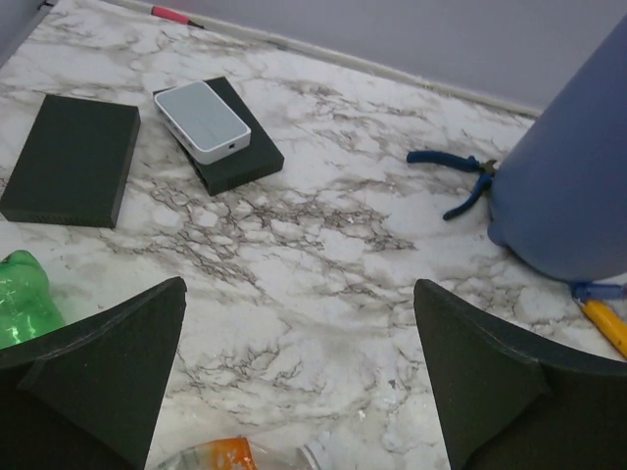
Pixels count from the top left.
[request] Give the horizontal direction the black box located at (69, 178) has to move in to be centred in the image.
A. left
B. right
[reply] B
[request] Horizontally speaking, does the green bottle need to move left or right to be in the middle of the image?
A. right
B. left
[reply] A
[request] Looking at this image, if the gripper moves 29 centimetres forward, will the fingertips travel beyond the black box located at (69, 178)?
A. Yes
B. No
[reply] A
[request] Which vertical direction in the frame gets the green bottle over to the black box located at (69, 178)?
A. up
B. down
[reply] A
